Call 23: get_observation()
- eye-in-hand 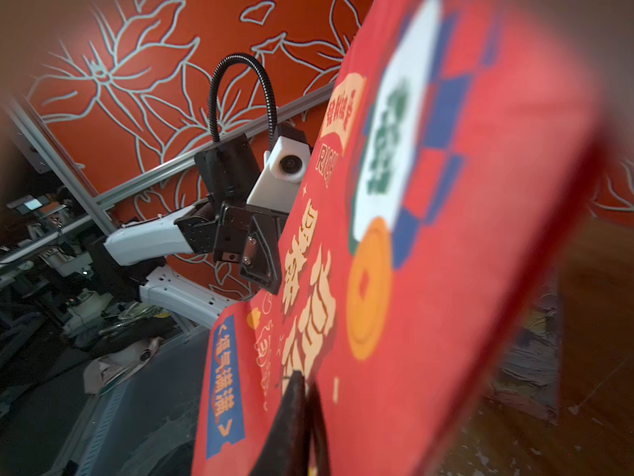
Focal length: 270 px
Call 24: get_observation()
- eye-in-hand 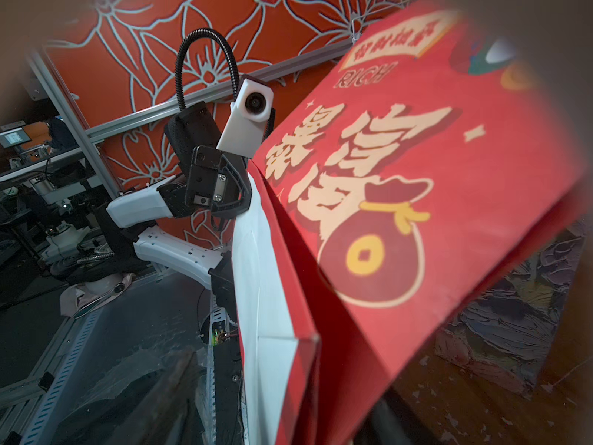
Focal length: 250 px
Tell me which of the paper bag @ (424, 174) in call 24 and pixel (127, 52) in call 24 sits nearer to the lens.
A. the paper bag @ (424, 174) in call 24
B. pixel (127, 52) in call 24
A
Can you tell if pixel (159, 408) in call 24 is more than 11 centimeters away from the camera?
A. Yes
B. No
B
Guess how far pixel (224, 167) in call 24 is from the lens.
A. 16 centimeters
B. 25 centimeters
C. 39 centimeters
B
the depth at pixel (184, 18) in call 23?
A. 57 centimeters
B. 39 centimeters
A
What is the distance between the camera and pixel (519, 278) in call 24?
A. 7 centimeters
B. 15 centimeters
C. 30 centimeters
C
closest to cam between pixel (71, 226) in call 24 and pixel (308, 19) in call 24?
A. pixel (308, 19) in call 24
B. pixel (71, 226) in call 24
A
